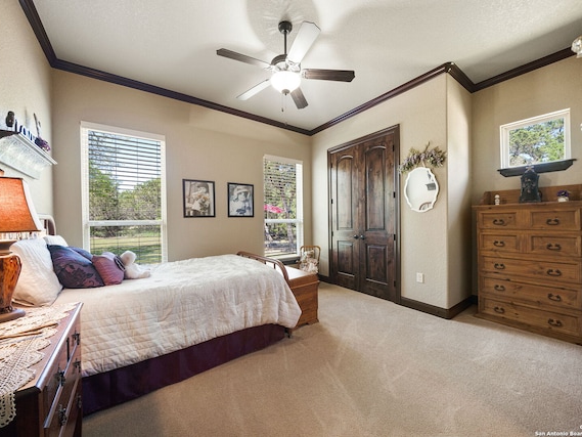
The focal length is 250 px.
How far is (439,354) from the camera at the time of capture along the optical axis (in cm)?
217

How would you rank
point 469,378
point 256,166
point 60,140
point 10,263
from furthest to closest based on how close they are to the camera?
point 256,166 → point 60,140 → point 469,378 → point 10,263

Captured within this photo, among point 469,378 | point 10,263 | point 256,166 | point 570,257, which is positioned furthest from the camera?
point 256,166

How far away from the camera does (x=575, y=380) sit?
69.7 inches

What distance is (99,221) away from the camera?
2978 mm

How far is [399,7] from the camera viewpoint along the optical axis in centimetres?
207

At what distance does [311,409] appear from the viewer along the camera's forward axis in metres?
1.60

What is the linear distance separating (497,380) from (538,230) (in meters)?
1.60

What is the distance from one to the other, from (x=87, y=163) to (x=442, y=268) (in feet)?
14.2

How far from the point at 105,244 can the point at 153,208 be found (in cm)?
67

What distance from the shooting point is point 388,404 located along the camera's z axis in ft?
5.32

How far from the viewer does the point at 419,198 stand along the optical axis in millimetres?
3141

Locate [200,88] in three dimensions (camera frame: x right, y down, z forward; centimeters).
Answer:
(-118, -172, 334)

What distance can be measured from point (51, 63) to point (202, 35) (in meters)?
1.71

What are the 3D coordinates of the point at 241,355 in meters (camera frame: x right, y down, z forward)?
(-0.43, 1.22, 2.23)

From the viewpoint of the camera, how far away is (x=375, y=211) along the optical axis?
12.3 ft

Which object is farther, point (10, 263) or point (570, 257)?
point (570, 257)

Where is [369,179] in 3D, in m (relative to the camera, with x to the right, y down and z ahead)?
(1.23, -0.60, 3.84)

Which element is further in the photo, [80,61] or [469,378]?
[80,61]

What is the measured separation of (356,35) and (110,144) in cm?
301

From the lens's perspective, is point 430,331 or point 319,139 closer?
point 430,331

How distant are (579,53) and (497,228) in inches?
88.3

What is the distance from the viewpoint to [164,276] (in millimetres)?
2279
